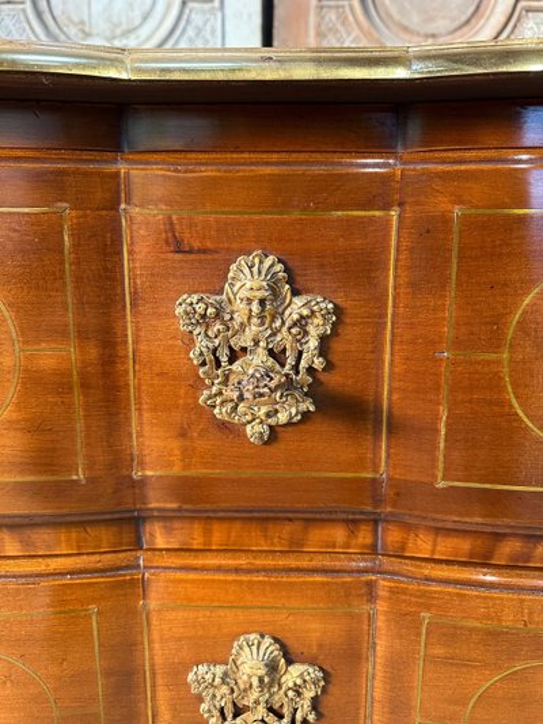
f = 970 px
Could you tell me the width of the scrolled brass ornament located at [262, 341]? Answer in mm. A rough figure will do. Don't use digits.
ninety-two millimetres
Checking: how far is the scrolled brass ornament located at [262, 341] from my camera right now? Answer in mm. A rough figure will do. Don't use digits.
six hundred forty-five millimetres
